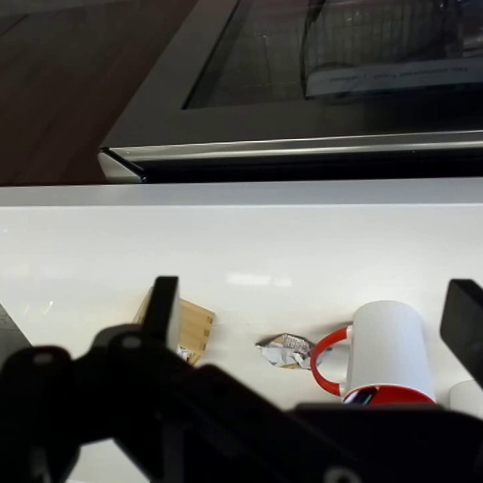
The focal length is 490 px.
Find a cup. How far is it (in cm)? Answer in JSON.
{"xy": [388, 380], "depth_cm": 47.8}
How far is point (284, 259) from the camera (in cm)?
53.1
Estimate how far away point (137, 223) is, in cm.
54.0
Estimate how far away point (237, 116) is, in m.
0.545
